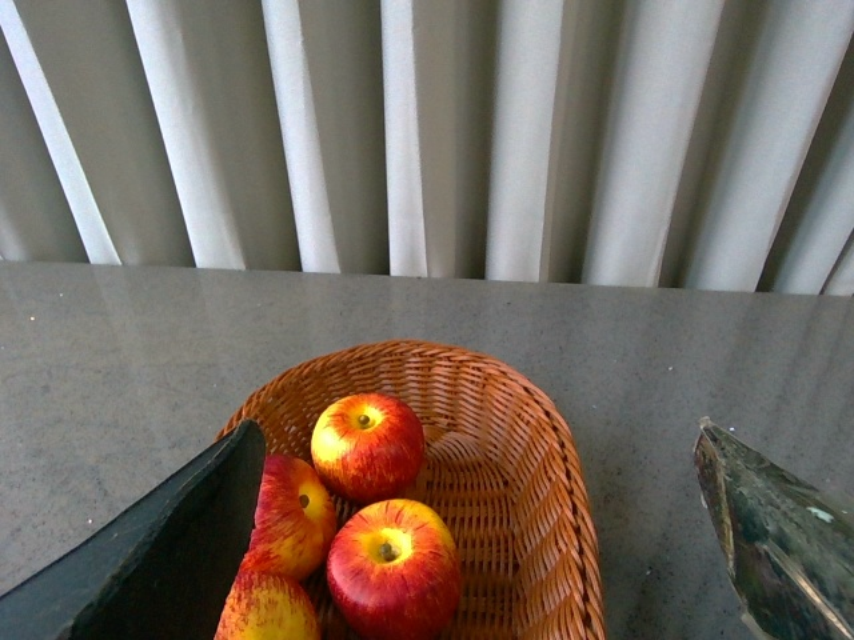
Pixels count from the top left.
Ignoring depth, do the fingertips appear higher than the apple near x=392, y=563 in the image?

Yes

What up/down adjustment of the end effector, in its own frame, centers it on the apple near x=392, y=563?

Down by 16.1 centimeters

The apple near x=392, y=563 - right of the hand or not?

No

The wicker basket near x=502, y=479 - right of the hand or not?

Yes

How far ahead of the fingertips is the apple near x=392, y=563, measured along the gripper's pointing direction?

9.0 centimeters

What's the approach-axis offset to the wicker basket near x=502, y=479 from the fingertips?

20.0 centimeters

